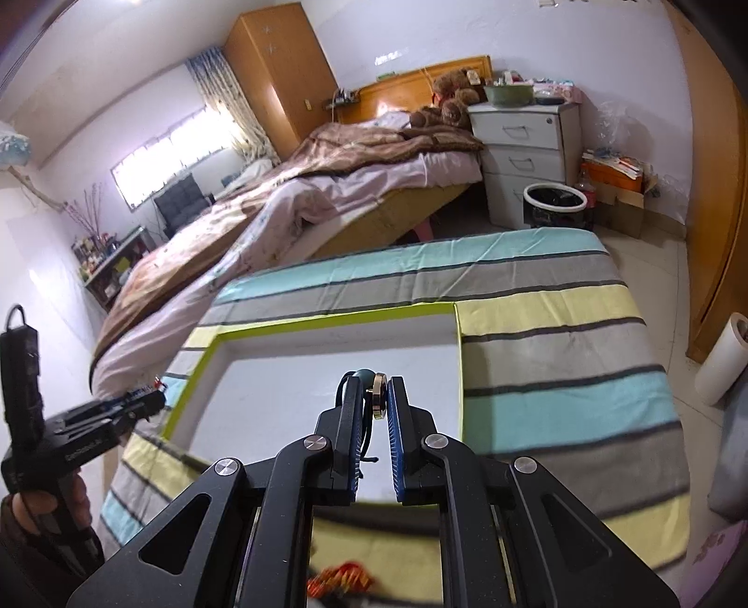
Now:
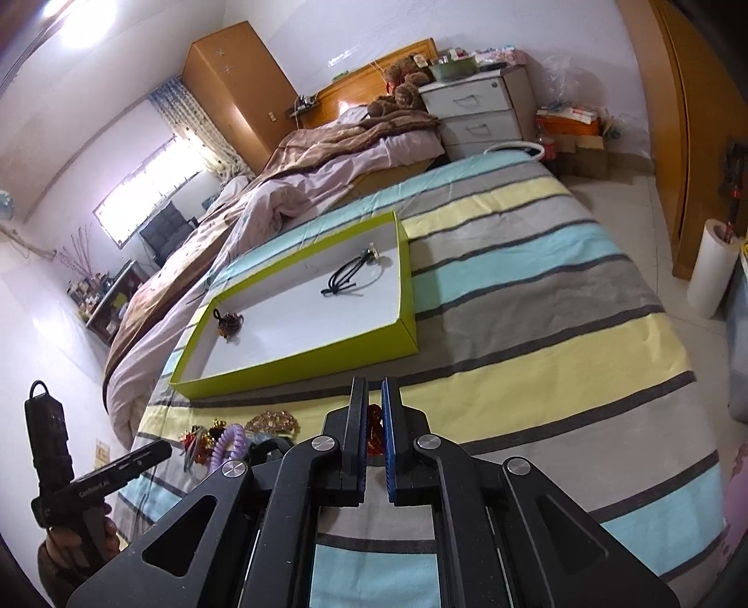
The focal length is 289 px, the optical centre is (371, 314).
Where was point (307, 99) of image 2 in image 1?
[347, 94]
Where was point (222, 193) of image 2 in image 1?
[243, 174]
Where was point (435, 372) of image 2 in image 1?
hidden
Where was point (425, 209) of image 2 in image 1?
[483, 293]
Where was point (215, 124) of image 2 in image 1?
[248, 101]
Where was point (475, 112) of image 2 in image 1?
[523, 144]
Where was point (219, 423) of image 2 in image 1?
hidden
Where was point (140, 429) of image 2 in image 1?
[125, 458]
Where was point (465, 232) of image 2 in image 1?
[529, 349]
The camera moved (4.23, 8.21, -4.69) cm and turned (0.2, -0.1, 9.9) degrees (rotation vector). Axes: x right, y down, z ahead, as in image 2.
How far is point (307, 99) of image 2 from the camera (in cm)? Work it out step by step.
Same point in image 1: (347, 94)
Lens distortion: too large to triangulate
Depth ≈ 182.3 cm
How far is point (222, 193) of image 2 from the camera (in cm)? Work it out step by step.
Same point in image 1: (243, 174)
Lens distortion: too large to triangulate
Depth ≈ 235.1 cm
